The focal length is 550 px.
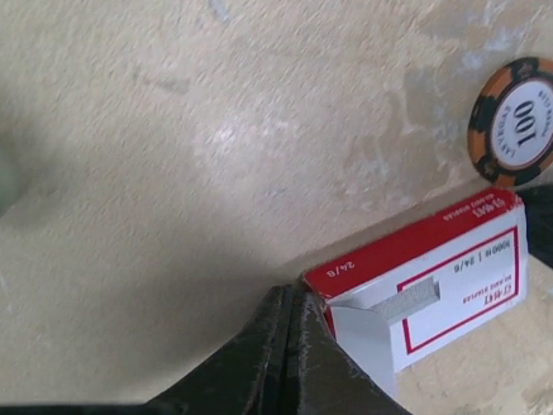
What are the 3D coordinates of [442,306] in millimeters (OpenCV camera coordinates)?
(49, 29, 156)

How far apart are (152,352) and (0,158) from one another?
0.219ft

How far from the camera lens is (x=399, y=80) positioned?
0.14 m

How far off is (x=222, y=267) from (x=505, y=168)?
0.09 meters

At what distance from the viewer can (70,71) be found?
11.1 centimetres

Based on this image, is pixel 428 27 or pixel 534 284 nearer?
pixel 428 27

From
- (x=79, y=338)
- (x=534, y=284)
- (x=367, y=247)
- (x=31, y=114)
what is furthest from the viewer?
(x=534, y=284)

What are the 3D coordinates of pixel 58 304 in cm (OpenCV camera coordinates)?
(-5.0, 2.2, 12.9)

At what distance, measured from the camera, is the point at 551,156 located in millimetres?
167

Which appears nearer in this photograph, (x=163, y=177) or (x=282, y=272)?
(x=163, y=177)

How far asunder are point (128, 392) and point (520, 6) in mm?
149

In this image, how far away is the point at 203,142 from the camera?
0.13 m

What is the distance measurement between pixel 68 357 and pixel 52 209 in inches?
1.51

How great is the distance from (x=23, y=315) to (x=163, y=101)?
0.06m

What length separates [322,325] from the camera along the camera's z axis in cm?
11.2

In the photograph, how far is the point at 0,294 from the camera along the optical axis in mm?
123

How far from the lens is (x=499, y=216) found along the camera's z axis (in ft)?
0.50

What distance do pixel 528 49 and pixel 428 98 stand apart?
0.04 m

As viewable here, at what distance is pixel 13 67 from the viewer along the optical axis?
108mm

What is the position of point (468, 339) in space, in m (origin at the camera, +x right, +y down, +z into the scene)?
(0.069, 0.048, 0.190)

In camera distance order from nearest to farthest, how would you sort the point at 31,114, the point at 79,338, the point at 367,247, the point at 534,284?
1. the point at 31,114
2. the point at 79,338
3. the point at 367,247
4. the point at 534,284

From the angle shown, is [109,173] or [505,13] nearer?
[109,173]

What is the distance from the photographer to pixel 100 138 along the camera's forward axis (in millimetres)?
118
